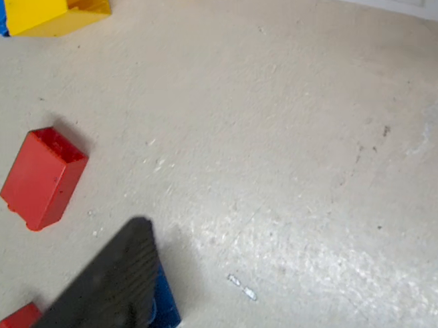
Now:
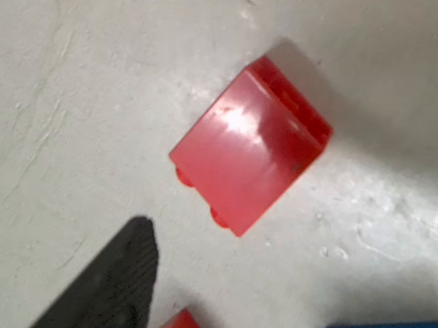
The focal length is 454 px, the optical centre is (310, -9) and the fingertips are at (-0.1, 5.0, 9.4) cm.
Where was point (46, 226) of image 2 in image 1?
out of view
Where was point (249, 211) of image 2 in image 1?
[43, 216]
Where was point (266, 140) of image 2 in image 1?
[43, 170]
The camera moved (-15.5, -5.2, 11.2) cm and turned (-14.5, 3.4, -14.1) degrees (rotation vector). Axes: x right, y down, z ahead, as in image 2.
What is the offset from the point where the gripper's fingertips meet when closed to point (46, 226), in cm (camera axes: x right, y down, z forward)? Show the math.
In image 1: out of view, so can't triangulate
Estimated depth ≈ 16.9 cm
Right of the camera ≈ -9.9 cm
Down from the camera ≈ 8.2 cm
Offset = (right, down, depth) − fingertips = (-9.9, 8.2, 16.9) − (-0.1, 5.0, 9.4) = (-9.8, 3.2, 7.5) cm
If I closed now, would that point be between the fingertips? no
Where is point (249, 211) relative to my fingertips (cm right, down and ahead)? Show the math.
In image 1: (43, 216)
Lens distortion: small
Corrected for the turn = (43, 216) rotated by (14.5, -3.4, 14.1) degrees = (-6, 23)
Disparity in x = -6 − 249 = -255 px
Pixels from centre = -6 − 310 = -316 px
Depth = (focal length × move right − pixels from centre × move ahead) ÷ disparity = (454 × (-15.5) − (-316) × 11.2) ÷ (-255) = (-7037 − (-3539.2)) ÷ (-255) = -3497.8 ÷ (-255) = 13.7 cm
Right of the camera ≈ -1.8 cm
Down from the camera ≈ 6.2 cm
Offset = (right, down, depth) − fingertips = (-1.8, 6.2, 13.7) − (-0.1, 5.0, 9.4) = (-1.7, 1.2, 4.3) cm
If I closed now, would that point be between the fingertips? no
